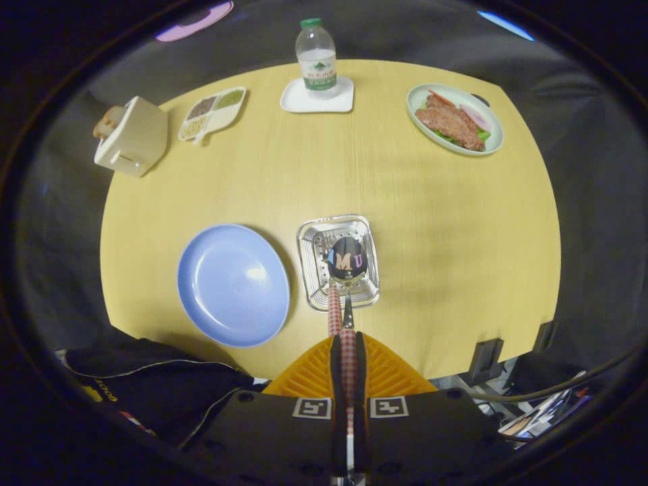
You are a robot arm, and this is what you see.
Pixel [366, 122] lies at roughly 325 mm from the camera.
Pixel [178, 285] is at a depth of 311 mm.
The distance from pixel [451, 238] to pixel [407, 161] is 156 mm.
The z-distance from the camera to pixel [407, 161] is 313 mm.
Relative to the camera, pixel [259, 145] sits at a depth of 345 mm.
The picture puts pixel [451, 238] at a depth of 297 mm.
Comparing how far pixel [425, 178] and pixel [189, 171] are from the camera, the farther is pixel [189, 171].
